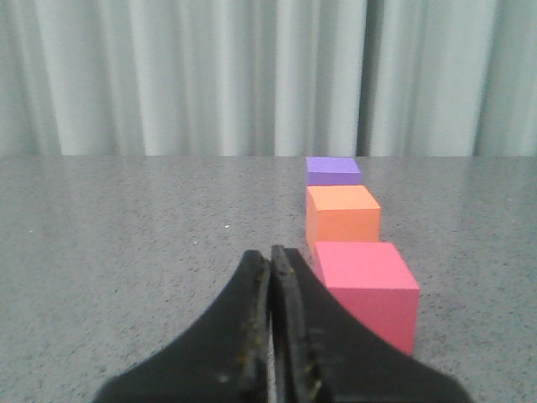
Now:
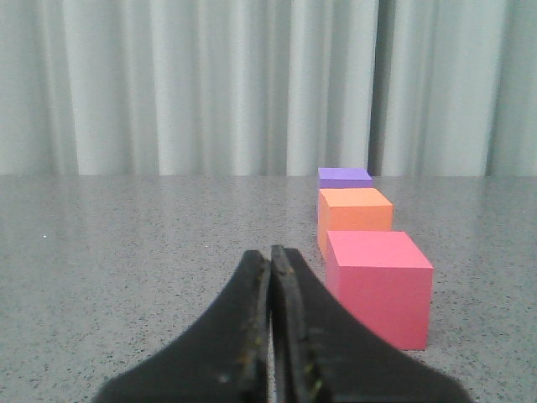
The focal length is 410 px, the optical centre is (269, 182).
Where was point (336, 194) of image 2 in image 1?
[323, 193]
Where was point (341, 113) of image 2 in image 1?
[331, 93]
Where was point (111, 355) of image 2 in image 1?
[104, 369]
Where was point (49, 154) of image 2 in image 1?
[30, 134]
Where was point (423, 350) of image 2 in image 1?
hidden
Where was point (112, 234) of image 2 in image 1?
[100, 228]
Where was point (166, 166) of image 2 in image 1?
[152, 146]
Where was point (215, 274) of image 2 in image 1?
[205, 275]
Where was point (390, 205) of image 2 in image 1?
[378, 207]
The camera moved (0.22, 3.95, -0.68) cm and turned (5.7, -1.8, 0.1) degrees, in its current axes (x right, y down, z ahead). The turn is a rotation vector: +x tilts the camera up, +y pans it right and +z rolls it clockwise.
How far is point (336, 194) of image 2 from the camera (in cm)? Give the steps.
In image 1: (323, 193)
Lens distortion: small
With the camera's turn undone = (323, 193) rotated by (-5.7, 1.8, -0.1) degrees = (337, 234)
Disparity in y = 234 - 194 = 40 px
Pixels from centre = 234 - 182 = 52 px
Depth = (focal length * move down - pixels from centre * move ahead) / disparity = (410 * 3.95 - 52 * (-0.68)) / 40 = (1619.5 - (-35.36)) / 40 = 1654.86 / 40 = 41.4 cm
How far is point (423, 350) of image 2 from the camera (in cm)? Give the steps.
In image 1: hidden, so can't triangulate
Depth by eye: about 27.5 cm
